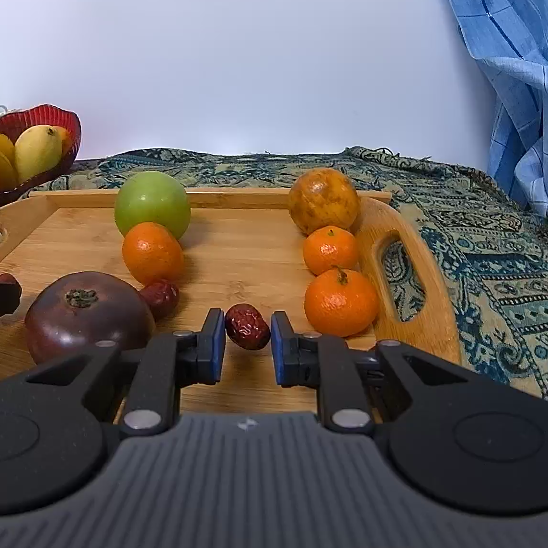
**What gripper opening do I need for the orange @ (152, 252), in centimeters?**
3.9cm

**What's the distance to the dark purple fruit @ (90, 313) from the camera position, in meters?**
0.145m

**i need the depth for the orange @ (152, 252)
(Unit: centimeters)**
21.2cm

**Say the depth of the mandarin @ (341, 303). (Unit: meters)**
0.177m

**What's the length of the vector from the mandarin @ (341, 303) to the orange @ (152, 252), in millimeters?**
115mm

